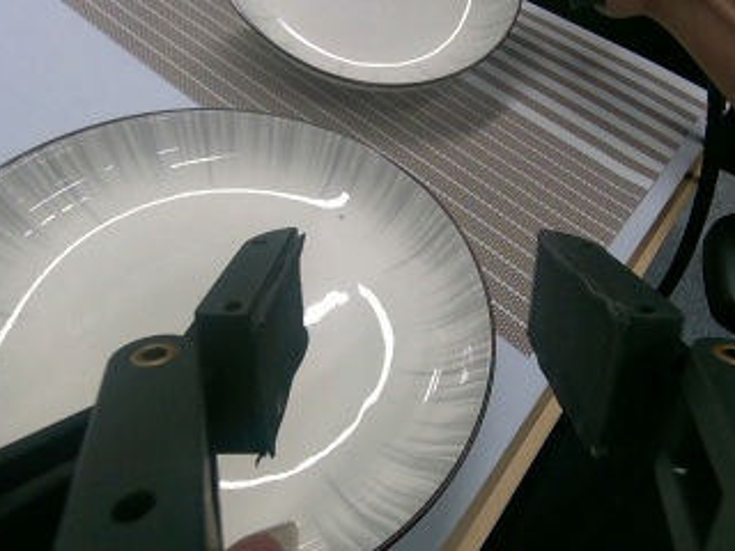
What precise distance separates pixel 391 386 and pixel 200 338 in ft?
0.359

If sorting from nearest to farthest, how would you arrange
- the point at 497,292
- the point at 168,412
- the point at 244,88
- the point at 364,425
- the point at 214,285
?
the point at 168,412
the point at 214,285
the point at 364,425
the point at 497,292
the point at 244,88

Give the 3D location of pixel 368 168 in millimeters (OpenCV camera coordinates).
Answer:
(1, -45, 212)

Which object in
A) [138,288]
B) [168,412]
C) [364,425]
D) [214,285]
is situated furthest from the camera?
[138,288]

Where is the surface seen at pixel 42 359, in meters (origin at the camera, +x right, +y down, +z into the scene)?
(-0.105, 0.027, 0.164)

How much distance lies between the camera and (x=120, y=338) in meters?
0.176

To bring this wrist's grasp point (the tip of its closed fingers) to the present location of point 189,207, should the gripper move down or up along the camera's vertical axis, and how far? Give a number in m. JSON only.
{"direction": "up", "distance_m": 0.024}

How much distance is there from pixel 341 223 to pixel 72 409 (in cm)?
11.8

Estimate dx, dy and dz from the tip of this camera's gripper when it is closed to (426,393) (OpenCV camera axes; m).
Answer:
(0.011, 0.045, 0.062)

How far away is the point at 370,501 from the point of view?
141 mm

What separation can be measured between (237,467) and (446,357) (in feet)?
0.252

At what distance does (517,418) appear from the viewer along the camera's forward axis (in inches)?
7.53

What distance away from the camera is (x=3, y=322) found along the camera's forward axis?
0.165 metres

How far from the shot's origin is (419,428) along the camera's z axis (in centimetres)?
15.9

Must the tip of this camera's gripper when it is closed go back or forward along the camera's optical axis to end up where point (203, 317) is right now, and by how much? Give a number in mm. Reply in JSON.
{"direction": "back", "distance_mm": 31}

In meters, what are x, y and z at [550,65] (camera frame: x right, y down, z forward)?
(0.132, -0.152, 0.354)

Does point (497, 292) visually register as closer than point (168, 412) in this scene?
No

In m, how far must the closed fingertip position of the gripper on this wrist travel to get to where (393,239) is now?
0.099

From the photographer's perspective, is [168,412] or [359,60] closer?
[168,412]

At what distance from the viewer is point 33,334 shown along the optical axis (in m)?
0.168

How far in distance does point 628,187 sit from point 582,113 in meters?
0.068

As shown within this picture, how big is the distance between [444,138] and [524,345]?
13.4 cm

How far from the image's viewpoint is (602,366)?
0.253 ft

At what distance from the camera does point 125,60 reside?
287mm

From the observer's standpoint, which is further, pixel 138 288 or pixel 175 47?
pixel 175 47

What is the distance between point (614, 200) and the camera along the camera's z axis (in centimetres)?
27.7

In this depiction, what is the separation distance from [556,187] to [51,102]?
27.2 cm
